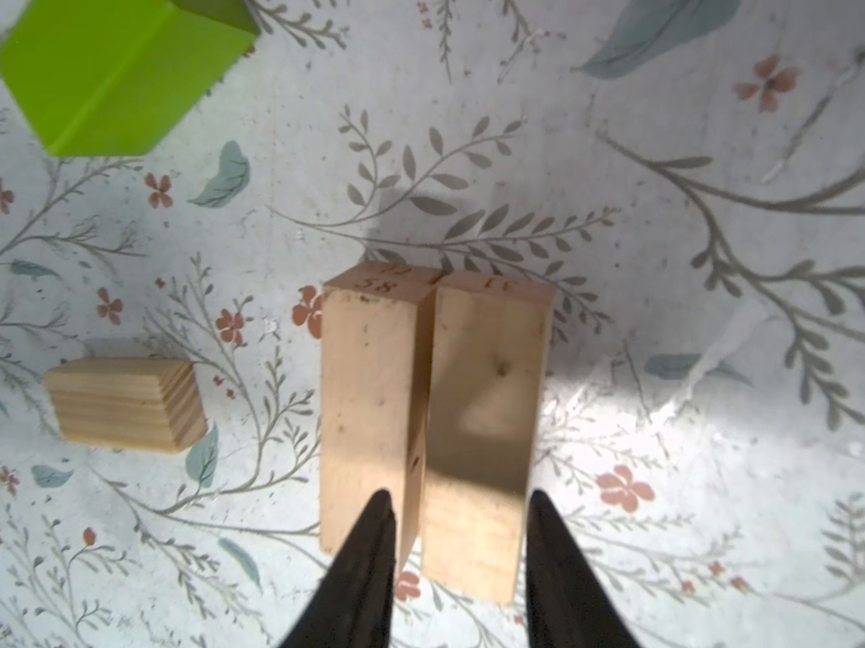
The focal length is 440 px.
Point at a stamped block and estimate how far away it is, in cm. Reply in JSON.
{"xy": [126, 403], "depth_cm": 15.6}
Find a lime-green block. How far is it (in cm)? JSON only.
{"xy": [134, 27], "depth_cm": 10.3}
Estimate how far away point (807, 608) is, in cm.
11.5
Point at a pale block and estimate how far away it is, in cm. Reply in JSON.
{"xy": [493, 314], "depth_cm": 9.3}
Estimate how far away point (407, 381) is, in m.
0.103
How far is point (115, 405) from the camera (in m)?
0.158
